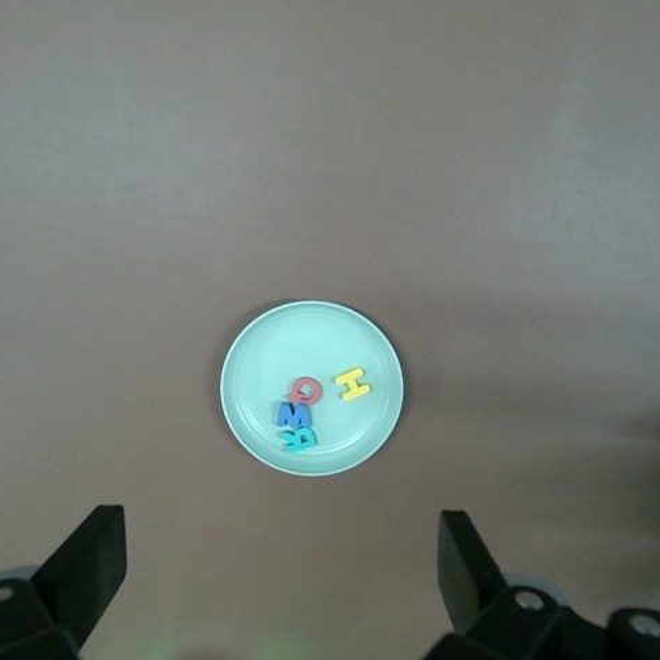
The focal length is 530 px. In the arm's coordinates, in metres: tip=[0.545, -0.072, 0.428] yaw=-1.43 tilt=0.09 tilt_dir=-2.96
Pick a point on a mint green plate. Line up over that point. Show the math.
Mint green plate: at (316, 340)
Going straight down, the gripper lands at: (305, 324)
Gap right in the image ≈ 0.012 m
Gap up in the image ≈ -0.018 m
Image right, in the arm's axes = (cos(yaw), sin(yaw)) = (cos(-1.43), sin(-1.43)) = (0.140, -0.990)
Image up, in the arm's axes = (-sin(yaw), cos(yaw)) = (0.990, 0.140)
Move = gap right × image right + gap up × image up = 0.012 × (0.140, -0.990) + (-0.018) × (0.990, 0.140) = (-0.016, -0.014) m
New position = tip + move = (0.545, -0.072) + (-0.016, -0.014) = (0.529, -0.086) m
Length of the move = √((-0.016)² + (-0.014)²) = 0.021 m
Already lined up (within 0.02 m)? 0.021 ≥ 0.02, so no
